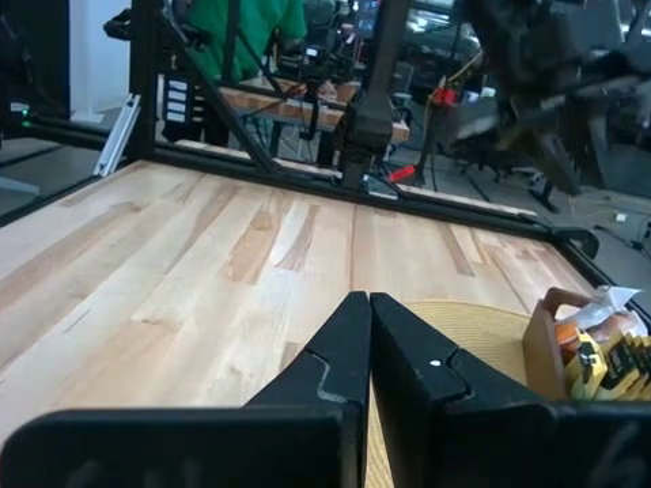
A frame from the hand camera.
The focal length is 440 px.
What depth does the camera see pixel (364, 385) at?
6.4 centimetres
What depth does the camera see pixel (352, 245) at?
57.1 centimetres
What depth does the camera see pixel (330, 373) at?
6.6 centimetres
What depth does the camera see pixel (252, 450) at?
3.4 centimetres
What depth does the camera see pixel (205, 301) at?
40.2 centimetres
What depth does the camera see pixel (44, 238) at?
44.9 centimetres
